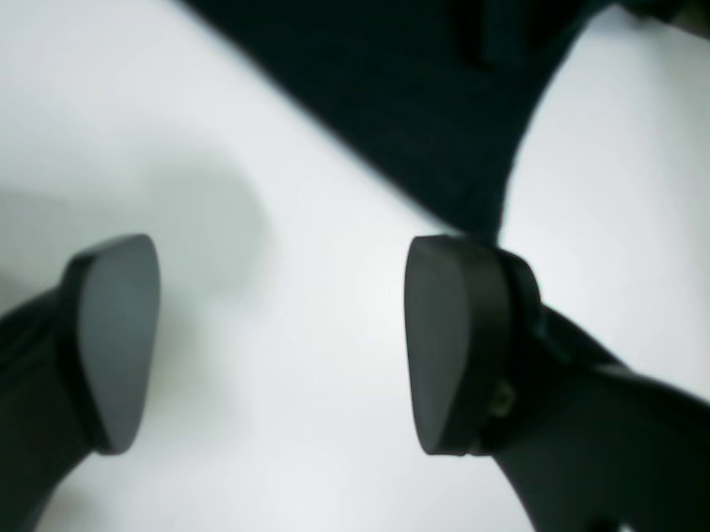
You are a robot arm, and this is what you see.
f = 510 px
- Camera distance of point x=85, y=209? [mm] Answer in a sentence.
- The depth is 131 mm.
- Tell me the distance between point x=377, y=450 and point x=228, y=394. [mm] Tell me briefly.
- Estimated: 52 mm.
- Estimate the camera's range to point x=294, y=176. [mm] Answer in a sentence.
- Point x=294, y=176 sits about 162 mm away.
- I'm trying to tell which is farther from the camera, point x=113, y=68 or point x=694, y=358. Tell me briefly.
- Point x=694, y=358.
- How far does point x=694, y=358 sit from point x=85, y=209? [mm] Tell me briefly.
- Looks like 252 mm.
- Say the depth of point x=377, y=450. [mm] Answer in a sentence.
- The depth is 162 mm.
